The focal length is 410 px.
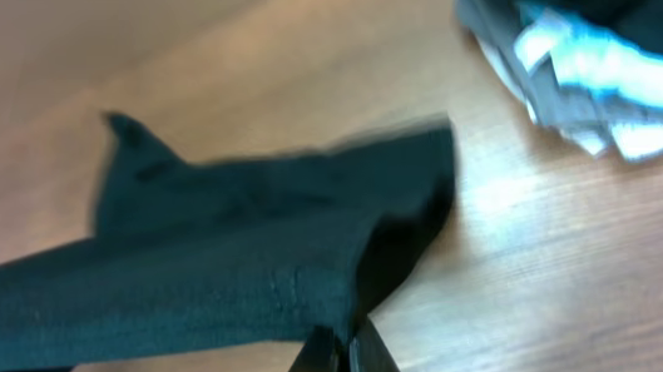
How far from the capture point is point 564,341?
14.86 inches

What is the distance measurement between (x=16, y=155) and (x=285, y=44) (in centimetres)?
58.3

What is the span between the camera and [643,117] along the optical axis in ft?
1.06

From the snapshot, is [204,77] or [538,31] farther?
[204,77]

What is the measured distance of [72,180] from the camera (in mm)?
705

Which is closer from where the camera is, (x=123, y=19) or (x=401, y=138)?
(x=401, y=138)

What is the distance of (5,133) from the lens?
81.0 centimetres

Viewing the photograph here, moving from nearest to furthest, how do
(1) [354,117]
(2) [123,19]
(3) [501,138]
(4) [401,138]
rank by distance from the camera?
(3) [501,138] < (4) [401,138] < (1) [354,117] < (2) [123,19]

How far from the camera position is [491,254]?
0.42m

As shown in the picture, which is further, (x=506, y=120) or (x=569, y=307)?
(x=506, y=120)

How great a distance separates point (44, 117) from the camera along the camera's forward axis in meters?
0.77

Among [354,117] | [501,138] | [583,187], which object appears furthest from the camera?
[354,117]

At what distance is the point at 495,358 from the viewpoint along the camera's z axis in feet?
1.30

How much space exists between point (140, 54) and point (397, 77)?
1.479 ft

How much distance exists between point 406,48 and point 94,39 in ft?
1.56

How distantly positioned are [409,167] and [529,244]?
149 millimetres

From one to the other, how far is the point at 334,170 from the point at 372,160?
1.93 inches

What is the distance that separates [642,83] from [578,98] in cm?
4.4

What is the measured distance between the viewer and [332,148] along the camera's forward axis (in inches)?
20.36

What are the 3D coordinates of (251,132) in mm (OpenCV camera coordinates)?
(-112, -76, 574)

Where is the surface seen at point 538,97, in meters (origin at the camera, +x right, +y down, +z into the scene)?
(0.181, -0.078, 0.350)

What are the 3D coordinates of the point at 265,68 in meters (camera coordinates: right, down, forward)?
(-0.095, -0.169, 0.588)

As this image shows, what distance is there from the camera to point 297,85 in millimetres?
559
